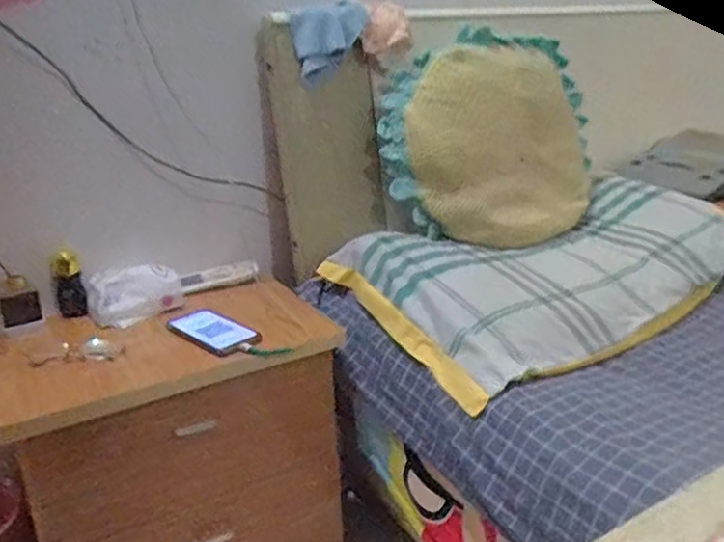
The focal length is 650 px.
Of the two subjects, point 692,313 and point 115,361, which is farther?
point 692,313

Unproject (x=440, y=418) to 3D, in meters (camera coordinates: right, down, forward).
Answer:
(0.100, 0.187, 0.827)

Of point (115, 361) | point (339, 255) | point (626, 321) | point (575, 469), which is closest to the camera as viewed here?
point (575, 469)

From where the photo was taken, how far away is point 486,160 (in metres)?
1.17

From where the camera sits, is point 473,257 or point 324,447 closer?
point 324,447

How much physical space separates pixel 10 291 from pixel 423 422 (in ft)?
2.18

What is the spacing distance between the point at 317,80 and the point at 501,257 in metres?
0.55

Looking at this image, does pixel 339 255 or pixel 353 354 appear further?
pixel 339 255

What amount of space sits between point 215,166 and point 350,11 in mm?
460

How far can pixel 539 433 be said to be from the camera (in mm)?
741

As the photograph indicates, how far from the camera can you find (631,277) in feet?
3.48

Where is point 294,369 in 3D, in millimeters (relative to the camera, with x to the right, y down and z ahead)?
(-92, 136, 892)

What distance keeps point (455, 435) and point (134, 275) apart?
21.51 inches

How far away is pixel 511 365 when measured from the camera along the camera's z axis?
0.84 metres

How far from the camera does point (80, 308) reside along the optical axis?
1012mm

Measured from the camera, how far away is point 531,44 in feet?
4.46

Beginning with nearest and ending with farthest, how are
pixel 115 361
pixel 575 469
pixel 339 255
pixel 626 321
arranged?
pixel 575 469, pixel 115 361, pixel 626 321, pixel 339 255

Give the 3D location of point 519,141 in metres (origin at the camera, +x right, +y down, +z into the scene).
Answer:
(0.299, -0.246, 1.233)

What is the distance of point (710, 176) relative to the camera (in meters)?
1.35

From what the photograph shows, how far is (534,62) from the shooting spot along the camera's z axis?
4.455ft

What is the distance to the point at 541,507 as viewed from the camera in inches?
27.33

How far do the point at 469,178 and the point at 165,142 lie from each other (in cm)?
73.6

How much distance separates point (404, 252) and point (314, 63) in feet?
1.69
